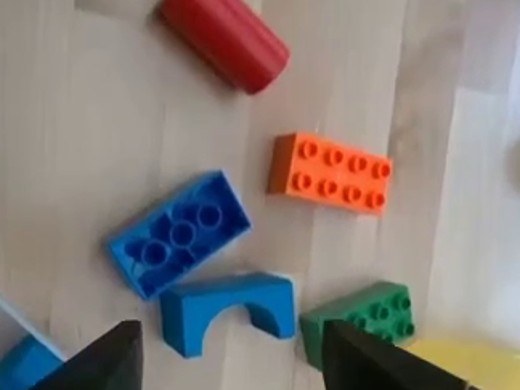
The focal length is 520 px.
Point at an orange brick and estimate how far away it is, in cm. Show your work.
Location: (329, 170)
Opposite edges: (323, 203), (336, 142)
Apparent span = √((336 - 323)² + (203 - 142)²) = 62 px
Actual span ≈ 3.2 cm
Depth = focal length × actual span / apparent span = 520 × 3.2 / 62 = 26.8 cm
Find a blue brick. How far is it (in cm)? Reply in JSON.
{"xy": [177, 233], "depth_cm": 24.7}
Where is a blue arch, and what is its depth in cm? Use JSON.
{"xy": [223, 292], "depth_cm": 24.8}
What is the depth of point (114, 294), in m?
0.258
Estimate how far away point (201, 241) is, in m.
0.250
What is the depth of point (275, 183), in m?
0.274
